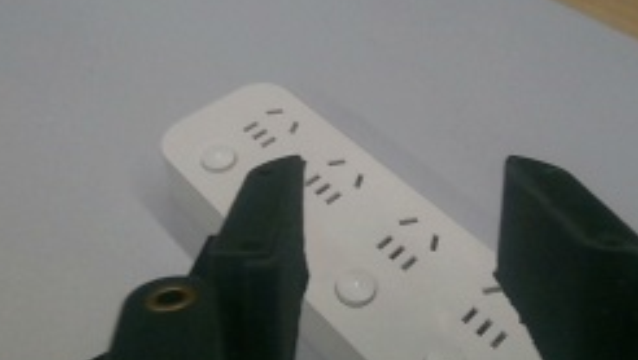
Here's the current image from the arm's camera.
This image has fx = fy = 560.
Question: Work out which of the surface at (x=335, y=112) and the power strip at (x=364, y=255) is closer to the camera.
Answer: The power strip at (x=364, y=255).

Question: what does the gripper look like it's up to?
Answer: it's positioned over a white power strip with its jaws open, maybe about to grab it or use it.

Question: The surface at (x=130, y=99): less than 0.2 meters from camera?
Answer: No.

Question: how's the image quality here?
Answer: dim, soft and a bit grainy

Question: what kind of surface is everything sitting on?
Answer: a plain, smooth greyish surface

Question: What distance separates the surface at (x=577, y=174) from the camera? In metres, please.
Answer: 0.278 meters.

